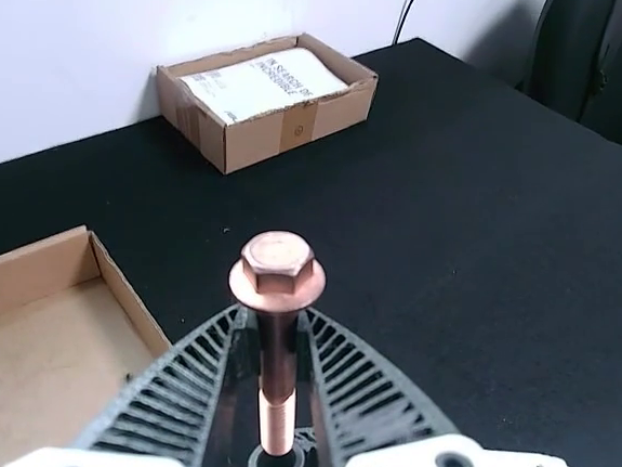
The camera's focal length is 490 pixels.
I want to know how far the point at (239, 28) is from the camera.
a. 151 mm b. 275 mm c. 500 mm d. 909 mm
c.
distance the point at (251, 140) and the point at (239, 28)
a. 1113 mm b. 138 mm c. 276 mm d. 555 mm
b.
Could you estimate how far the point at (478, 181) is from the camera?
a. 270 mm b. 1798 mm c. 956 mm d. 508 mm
d.
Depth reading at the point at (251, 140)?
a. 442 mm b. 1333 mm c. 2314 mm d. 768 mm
a.
